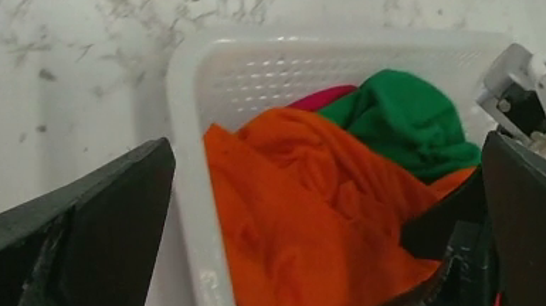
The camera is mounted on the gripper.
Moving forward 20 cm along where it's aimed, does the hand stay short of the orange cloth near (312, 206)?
No.
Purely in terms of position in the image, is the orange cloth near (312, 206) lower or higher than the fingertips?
The orange cloth near (312, 206) is lower in the image.
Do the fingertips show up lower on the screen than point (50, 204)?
No.
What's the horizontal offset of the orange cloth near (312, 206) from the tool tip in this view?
About 0.9 cm left, I think.
